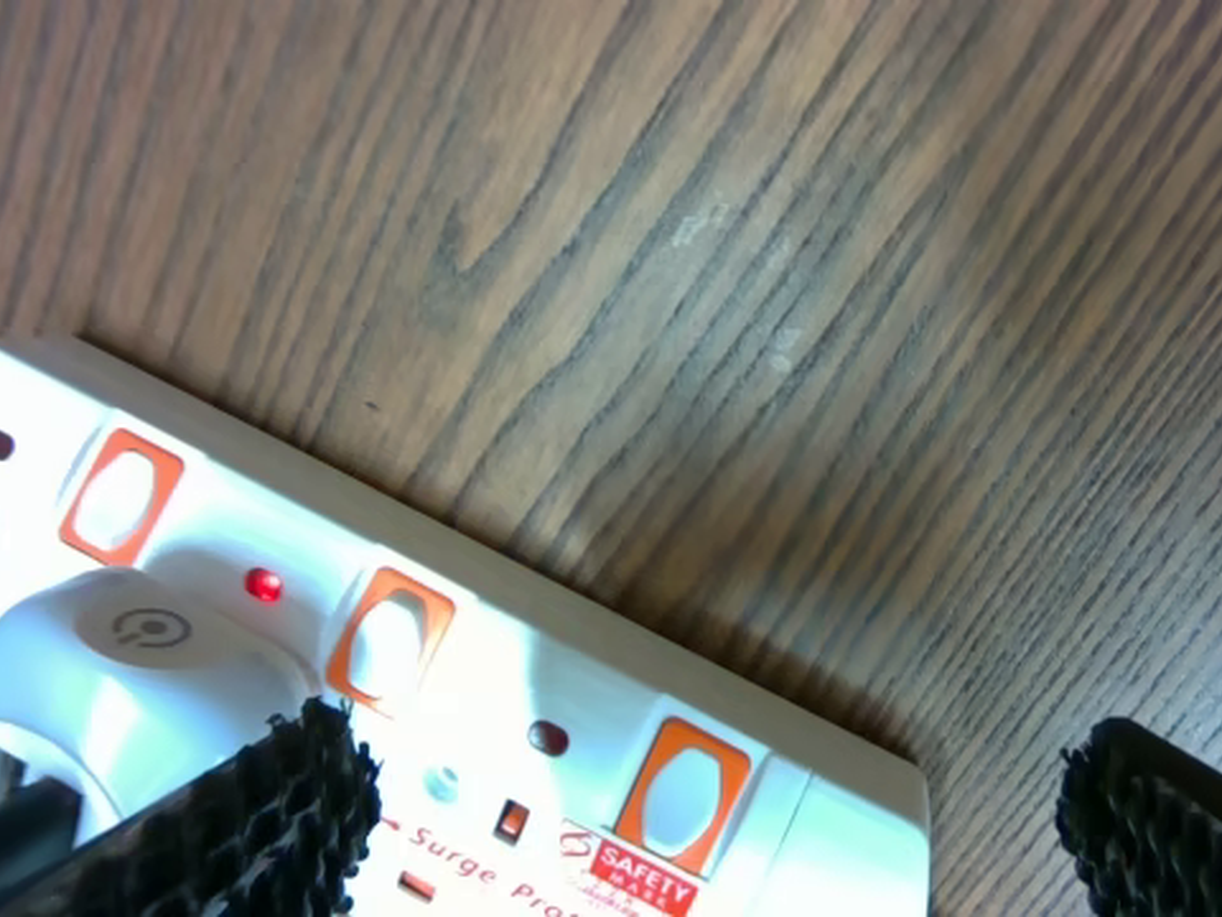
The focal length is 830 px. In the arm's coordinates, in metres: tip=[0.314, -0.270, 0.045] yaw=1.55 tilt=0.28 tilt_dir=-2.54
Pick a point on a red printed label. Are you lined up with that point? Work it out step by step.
Red printed label: pixel (632, 874)
Going straight down, the gripper lands at: (785, 597)
Offset right in the picture ≈ -0.020 m
Offset up in the picture ≈ -0.038 m
Picture right, in the arm's axes = (cos(yaw), sin(yaw)) = (cos(1.55), sin(1.55)) = (0.021, 1.000)
Picture up, in the arm's axes = (-sin(yaw), cos(yaw)) = (-1.000, 0.021)
Move = offset right * picture right + offset up * picture up = -0.020 * (0.021, 1.000) + (-0.038) * (-1.000, 0.021) = (0.038, -0.021) m
Goal = tip + move = (0.314, -0.270) + (0.038, -0.021) = (0.352, -0.291) m
Length of the move = sqrt(0.038^2 + (-0.021)^2) = 0.043 m
Lined up (within 0.02 m)? 0.043 >= 0.02, so no
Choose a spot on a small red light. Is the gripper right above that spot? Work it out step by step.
Small red light: pixel (266, 584)
Going straight down, the gripper lands at: (785, 597)
Offset right in the picture ≈ -0.084 m
Offset up in the picture ≈ 0.004 m
Picture right, in the arm's axes = (cos(yaw), sin(yaw)) = (cos(1.55), sin(1.55)) = (0.021, 1.000)
Picture up, in the arm's axes = (-sin(yaw), cos(yaw)) = (-1.000, 0.021)
Move = offset right * picture right + offset up * picture up = -0.084 * (0.021, 1.000) + 0.004 * (-1.000, 0.021) = (-0.006, -0.084) m
Goal = tip + move = (0.314, -0.270) + (-0.006, -0.084) = (0.308, -0.354) m
Length of the move = sqrt((-0.006)^2 + (-0.084)^2) = 0.084 m
Lined up (within 0.02 m)? 0.084 >= 0.02, so no
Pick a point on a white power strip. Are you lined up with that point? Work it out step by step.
White power strip: pixel (711, 806)
Going straight down, the gripper lands at: (785, 597)
Offset right in the picture ≈ -0.008 m
Offset up in the picture ≈ -0.026 m
Picture right, in the arm's axes = (cos(yaw), sin(yaw)) = (cos(1.55), sin(1.55)) = (0.021, 1.000)
Picture up, in the arm's axes = (-sin(yaw), cos(yaw)) = (-1.000, 0.021)
Move = offset right * picture right + offset up * picture up = -0.008 * (0.021, 1.000) + (-0.026) * (-1.000, 0.021) = (0.026, -0.009) m
Goal = tip + move = (0.314, -0.270) + (0.026, -0.009) = (0.340, -0.279) m
Length of the move = sqrt(0.026^2 + (-0.009)^2) = 0.028 m
Lined up (within 0.02 m)? 0.028 >= 0.02, so no
